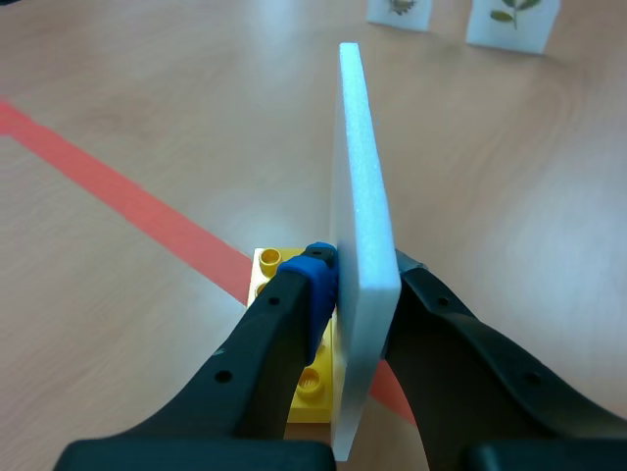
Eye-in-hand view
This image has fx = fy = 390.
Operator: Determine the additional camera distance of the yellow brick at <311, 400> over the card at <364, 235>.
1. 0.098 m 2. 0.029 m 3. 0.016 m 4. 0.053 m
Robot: 4
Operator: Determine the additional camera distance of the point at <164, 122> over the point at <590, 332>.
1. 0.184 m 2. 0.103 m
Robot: 2
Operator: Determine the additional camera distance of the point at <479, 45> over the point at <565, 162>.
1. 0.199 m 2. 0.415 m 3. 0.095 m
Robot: 3
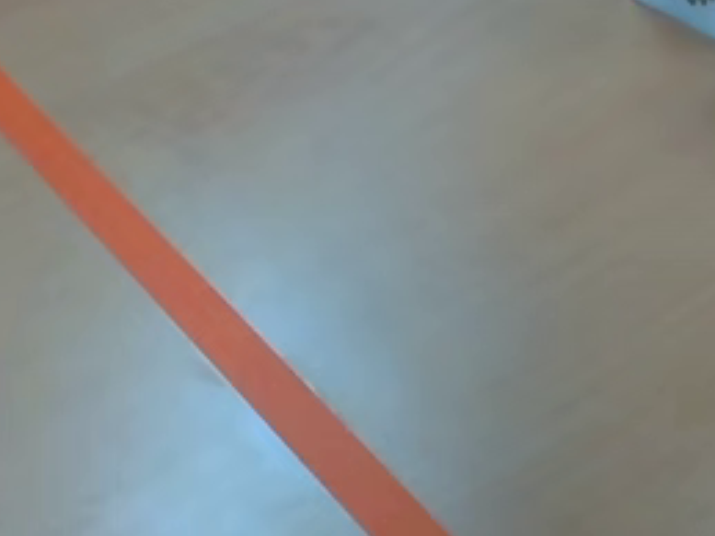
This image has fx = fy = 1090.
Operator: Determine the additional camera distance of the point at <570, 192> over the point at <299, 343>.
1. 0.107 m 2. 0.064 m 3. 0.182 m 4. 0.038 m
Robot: 2
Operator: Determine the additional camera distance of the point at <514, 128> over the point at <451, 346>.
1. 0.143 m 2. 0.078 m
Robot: 2
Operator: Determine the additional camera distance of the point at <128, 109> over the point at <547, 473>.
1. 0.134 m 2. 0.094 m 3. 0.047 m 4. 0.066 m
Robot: 2
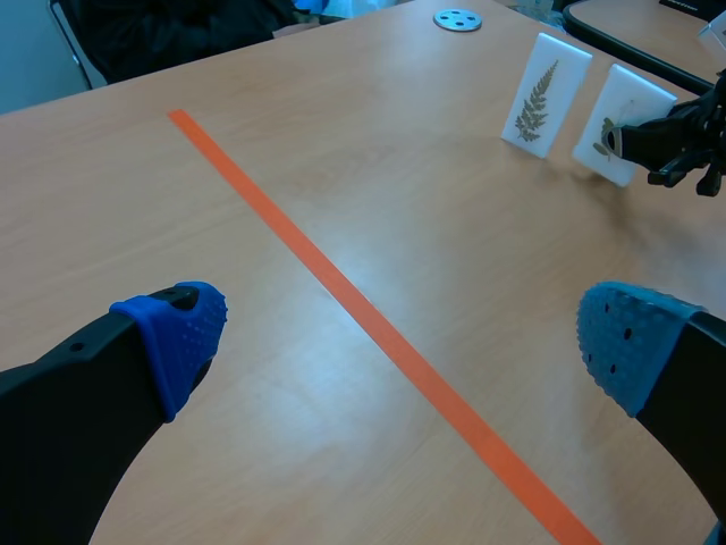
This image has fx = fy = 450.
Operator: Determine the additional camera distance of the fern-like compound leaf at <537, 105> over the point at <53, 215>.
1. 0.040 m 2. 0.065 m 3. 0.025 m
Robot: 2
